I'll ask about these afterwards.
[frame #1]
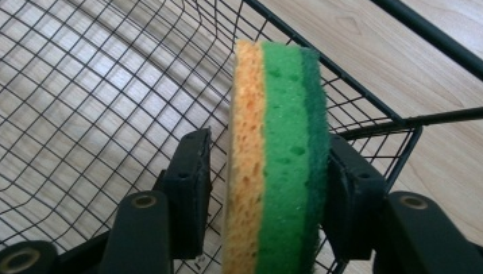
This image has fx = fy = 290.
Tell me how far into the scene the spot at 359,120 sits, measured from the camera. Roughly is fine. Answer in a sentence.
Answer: The scene depth at the spot at 359,120 is 8 inches.
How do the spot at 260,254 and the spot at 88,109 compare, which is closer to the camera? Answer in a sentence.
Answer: Of the spot at 260,254 and the spot at 88,109, nearest the camera position is the spot at 260,254.
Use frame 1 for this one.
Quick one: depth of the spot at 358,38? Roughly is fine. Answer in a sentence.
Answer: The photo places the spot at 358,38 at a depth of 8 inches.
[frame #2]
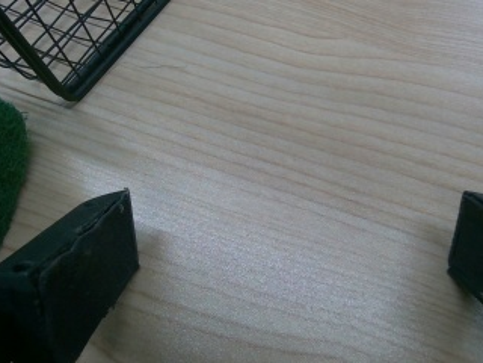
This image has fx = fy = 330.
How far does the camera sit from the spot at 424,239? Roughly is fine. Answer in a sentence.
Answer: The spot at 424,239 has a depth from the camera of 4 inches.
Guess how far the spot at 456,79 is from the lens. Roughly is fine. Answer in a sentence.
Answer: The camera's distance to the spot at 456,79 comes out to 5 inches.
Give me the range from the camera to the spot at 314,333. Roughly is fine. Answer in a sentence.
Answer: In this image, the depth of the spot at 314,333 is roughly 3 inches.
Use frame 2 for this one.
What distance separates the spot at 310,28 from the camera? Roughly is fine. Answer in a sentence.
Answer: The scene depth at the spot at 310,28 is 6 inches.
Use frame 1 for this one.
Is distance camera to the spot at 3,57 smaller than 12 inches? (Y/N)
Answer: Y
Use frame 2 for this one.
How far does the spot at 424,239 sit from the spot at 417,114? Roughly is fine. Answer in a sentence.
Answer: The segment joining the spot at 417,114 and the spot at 424,239 has a length of 2 inches.
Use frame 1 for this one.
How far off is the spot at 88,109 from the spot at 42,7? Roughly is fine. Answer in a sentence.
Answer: The spot at 42,7 and the spot at 88,109 sit about 3 inches from each other.
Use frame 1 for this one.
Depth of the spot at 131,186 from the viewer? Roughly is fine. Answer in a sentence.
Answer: The range from the camera to the spot at 131,186 is 7 inches.
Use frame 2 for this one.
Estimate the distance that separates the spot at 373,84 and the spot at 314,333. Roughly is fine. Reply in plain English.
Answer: Straight-line distance, the spot at 373,84 to the spot at 314,333: 4 inches.
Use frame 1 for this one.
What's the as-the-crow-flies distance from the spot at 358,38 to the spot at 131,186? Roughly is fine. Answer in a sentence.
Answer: Between the spot at 358,38 and the spot at 131,186, the distance is 7 inches.
